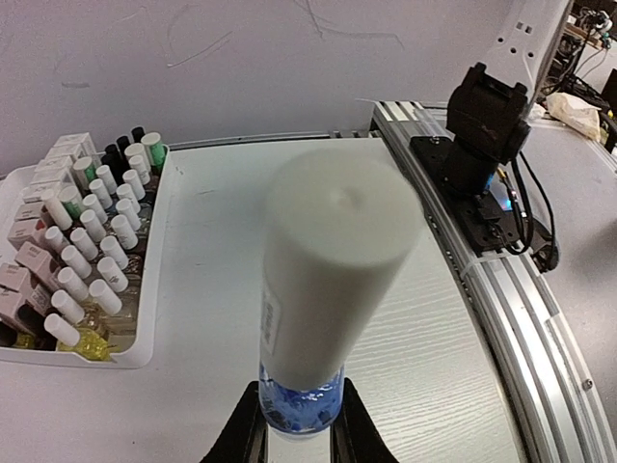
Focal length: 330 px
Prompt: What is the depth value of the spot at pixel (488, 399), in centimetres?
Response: ~22.8 centimetres.

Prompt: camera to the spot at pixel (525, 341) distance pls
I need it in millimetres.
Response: ~250 millimetres.

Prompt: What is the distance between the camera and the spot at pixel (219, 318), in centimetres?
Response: ~27.6 centimetres.

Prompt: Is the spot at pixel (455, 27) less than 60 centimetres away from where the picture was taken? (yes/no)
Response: Yes.

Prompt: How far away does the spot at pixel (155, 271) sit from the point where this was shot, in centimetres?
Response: ~28.8 centimetres.

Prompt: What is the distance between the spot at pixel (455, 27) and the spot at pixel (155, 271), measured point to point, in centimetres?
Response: ~51.5 centimetres.

